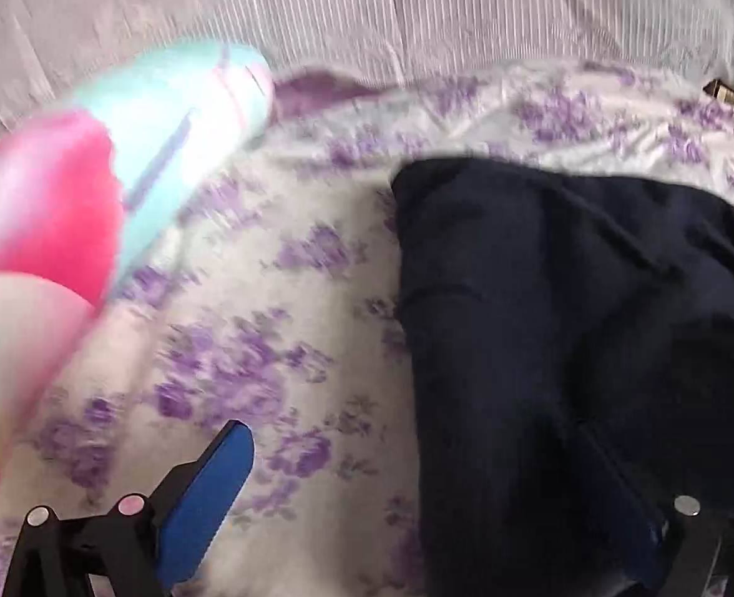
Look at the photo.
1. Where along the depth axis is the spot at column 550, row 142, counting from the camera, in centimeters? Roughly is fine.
Roughly 23 cm
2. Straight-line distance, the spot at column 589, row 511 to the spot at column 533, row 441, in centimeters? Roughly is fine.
Roughly 3 cm
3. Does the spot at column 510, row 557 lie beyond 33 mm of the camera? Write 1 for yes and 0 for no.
1
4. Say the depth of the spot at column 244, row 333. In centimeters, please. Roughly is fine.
Roughly 17 cm
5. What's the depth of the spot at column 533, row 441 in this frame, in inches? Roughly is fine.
Roughly 4 in
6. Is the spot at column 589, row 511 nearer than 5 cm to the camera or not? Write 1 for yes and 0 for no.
0
